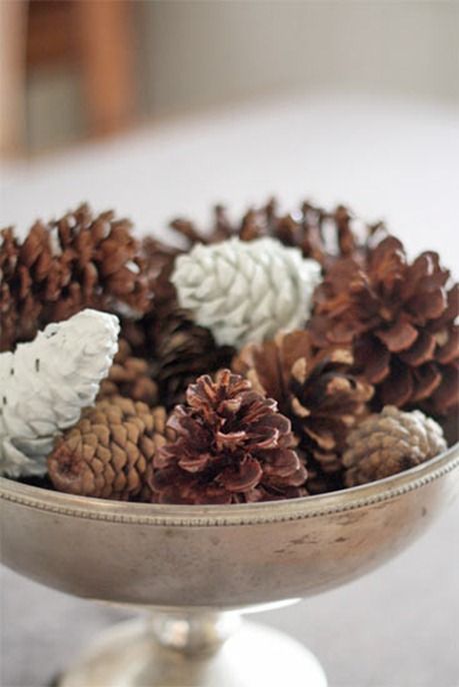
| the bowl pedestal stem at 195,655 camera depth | 79.9 cm |
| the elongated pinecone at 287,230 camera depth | 83.1 cm |
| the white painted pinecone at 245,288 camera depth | 78.3 cm |
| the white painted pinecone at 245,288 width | 4.6 cm |
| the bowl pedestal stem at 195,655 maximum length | 10.4 cm |
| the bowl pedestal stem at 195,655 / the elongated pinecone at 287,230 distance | 19.8 cm |
